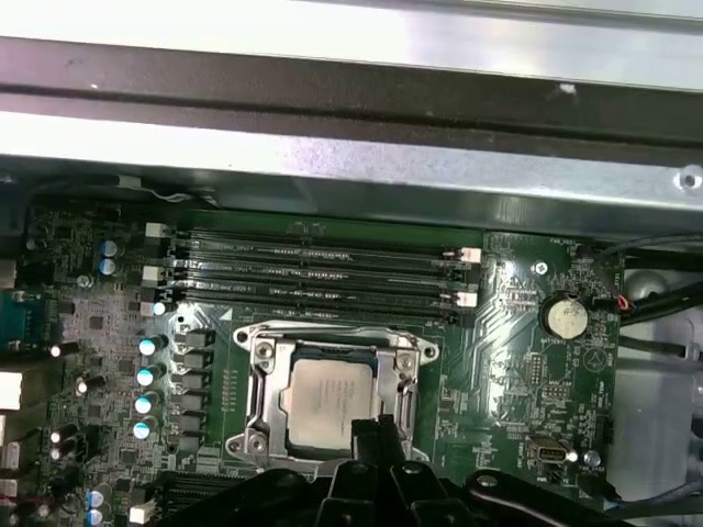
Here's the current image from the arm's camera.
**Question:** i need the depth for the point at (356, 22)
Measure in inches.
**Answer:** 9.5 inches

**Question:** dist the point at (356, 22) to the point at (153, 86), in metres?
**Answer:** 0.207 metres

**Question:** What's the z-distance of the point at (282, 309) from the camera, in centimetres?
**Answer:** 21.8 centimetres

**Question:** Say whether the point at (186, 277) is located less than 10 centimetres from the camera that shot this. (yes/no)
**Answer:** no

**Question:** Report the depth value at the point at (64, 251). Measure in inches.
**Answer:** 8.6 inches

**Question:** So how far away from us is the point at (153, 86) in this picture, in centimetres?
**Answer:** 6.8 centimetres

